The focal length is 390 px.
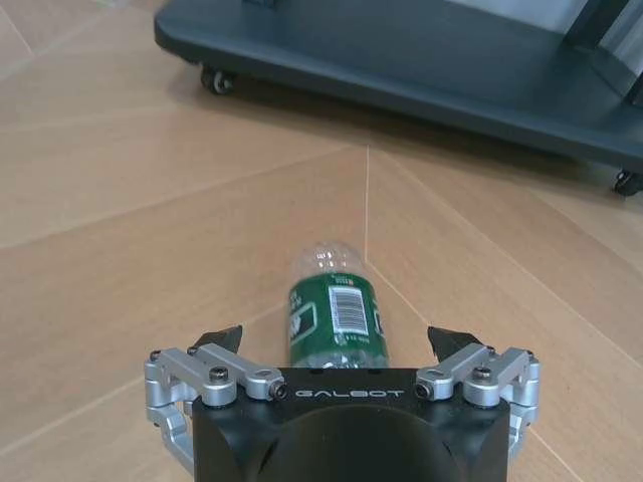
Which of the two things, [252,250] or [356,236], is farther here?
[356,236]

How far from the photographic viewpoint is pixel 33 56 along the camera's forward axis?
442 millimetres

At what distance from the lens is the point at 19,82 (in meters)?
0.40

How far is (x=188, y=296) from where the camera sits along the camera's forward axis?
0.919ft

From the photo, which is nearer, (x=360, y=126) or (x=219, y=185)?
(x=219, y=185)

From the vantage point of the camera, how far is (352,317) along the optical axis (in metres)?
0.22

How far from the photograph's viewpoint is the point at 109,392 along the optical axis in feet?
0.74

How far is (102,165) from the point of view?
34.9 cm

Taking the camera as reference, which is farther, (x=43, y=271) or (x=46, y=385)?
(x=43, y=271)

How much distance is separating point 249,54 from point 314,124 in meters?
0.12

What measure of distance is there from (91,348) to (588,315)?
16.13 inches

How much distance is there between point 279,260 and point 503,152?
38.6cm

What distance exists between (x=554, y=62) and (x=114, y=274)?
0.66m

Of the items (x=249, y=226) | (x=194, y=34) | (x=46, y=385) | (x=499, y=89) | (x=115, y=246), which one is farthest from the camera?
(x=499, y=89)

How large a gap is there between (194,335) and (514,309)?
0.27 metres

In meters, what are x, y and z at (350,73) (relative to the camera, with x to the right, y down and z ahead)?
(0.034, -0.176, 0.405)

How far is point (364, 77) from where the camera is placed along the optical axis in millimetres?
407

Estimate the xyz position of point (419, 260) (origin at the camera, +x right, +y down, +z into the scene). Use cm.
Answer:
(9.4, 1.5, 36.0)

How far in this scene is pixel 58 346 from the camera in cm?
23.6

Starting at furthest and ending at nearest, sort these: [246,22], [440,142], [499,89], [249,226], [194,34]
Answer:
[440,142] > [499,89] > [246,22] > [194,34] > [249,226]

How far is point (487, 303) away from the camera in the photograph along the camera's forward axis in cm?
34.4

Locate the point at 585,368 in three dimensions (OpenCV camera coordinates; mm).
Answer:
(220, 102, 320)

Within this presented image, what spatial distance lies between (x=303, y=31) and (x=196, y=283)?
12.60 inches
